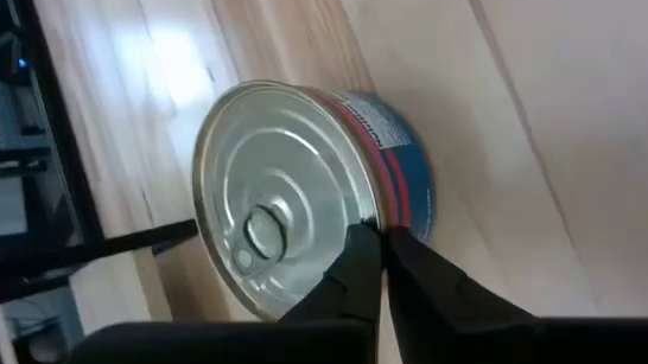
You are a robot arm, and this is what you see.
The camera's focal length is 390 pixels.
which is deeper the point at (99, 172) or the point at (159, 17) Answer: point at (99, 172)
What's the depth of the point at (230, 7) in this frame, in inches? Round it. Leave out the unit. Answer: 6
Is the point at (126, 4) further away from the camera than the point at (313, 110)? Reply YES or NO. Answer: YES.
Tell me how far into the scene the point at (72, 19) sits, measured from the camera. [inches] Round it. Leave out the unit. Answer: 11
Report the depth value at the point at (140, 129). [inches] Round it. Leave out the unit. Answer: 9
